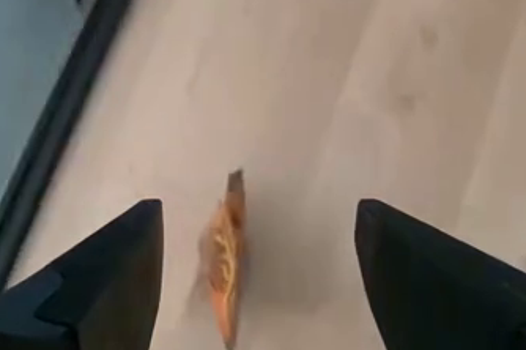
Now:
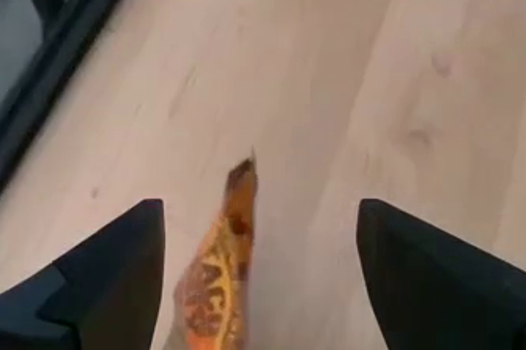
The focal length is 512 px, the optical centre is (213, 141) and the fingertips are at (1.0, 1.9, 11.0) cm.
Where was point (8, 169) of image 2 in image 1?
[58, 151]
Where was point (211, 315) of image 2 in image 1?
[221, 277]
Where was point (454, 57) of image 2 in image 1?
[442, 25]
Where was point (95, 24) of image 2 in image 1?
[123, 0]
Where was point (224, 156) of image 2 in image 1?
[234, 130]
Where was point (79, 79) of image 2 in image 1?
[111, 59]
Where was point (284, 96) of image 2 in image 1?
[285, 72]
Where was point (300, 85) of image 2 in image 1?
[299, 61]
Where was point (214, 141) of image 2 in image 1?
[226, 116]
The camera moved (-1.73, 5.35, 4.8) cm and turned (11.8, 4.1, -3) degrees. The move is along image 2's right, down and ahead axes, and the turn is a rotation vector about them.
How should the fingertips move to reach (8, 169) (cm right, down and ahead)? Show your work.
Same point in image 1: (58, 151)
Lens distortion: small
With the camera's turn undone = (58, 151) rotated by (-11.8, -4.1, 3) degrees = (9, 250)
Disparity in y = 250 - 169 = 81 px
Pixels from centre = 250 - 141 = 109 px
Depth = (focal length * move down - pixels from centre * move ahead) / disparity = (512 * 5.35 - 109 * 4.8) / 81 = (2739.2 - 523.2) / 81 = 2216 / 81 = 27.4 cm
Right of the camera = (x - centre x) * depth / focal length = (8 - 213) * 27.4 / 512 = -11.0 cm
Down from the camera = (y - centre y) * depth / focal length = (169 - 141) * 27.4 / 512 = 1.5 cm
From the fingertips = (right, down, depth) - fingertips = (-11.0, 1.5, 27.4) - (1.0, 1.9, 11.0) = (-12.0, -0.4, 16.4) cm
Between the fingers? no
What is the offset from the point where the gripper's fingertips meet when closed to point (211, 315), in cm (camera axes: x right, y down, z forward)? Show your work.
Same point in image 1: (221, 277)
Lens distortion: small
With the camera's turn undone = (221, 277) rotated by (-11.8, -4.1, 3) degrees = (173, 398)
Disparity in y = 398 - 315 = 83 px
Pixels from centre = 398 - 141 = 257 px
Depth = (focal length * move down - pixels from centre * move ahead) / disparity = (512 * 5.35 - 257 * 4.8) / 83 = (2739.2 - 1233.6) / 83 = 1505.6 / 83 = 18.1 cm
Right of the camera = (x - centre x) * depth / focal length = (211 - 213) * 18.1 / 512 = -0.1 cm
Down from the camera = (y - centre y) * depth / focal length = (315 - 141) * 18.1 / 512 = 6.2 cm
From the fingertips = (right, down, depth) - fingertips = (-0.1, 6.2, 18.1) - (1.0, 1.9, 11.0) = (-1.1, 4.3, 7.1) cm
Between the fingers? no
